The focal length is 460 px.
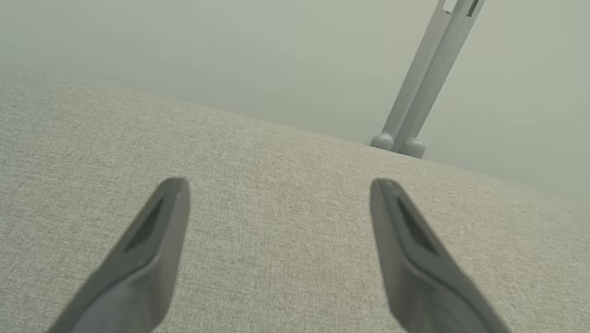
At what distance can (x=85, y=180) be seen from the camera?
27.7cm

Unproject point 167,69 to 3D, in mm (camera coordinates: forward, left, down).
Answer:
(696, 197, -149)

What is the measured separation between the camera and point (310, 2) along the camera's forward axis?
0.666m

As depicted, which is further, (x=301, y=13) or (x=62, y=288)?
(x=301, y=13)

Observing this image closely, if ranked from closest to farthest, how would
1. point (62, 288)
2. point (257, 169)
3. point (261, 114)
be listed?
point (62, 288), point (257, 169), point (261, 114)

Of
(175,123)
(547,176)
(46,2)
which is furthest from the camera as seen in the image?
(547,176)

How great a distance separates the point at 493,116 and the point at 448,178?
417mm

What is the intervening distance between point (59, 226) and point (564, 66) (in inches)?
31.32

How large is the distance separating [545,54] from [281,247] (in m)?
0.665

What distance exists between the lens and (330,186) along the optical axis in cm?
35.6

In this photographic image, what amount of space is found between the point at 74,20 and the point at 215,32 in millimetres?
204

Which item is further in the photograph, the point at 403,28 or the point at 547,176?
the point at 547,176

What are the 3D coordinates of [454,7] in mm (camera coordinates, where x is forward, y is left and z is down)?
(694, -236, -236)

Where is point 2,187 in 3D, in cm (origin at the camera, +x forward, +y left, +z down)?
(25.1, 16.9, 1.2)

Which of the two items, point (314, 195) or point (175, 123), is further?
point (175, 123)

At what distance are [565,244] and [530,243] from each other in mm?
40

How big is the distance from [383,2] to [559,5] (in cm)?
27.2

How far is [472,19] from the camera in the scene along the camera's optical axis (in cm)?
70.9

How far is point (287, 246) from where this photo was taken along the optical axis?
0.281 metres

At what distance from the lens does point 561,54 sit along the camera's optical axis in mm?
752

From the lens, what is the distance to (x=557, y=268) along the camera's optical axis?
1.151 ft

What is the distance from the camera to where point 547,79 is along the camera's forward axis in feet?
2.536

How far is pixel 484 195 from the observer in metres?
0.432
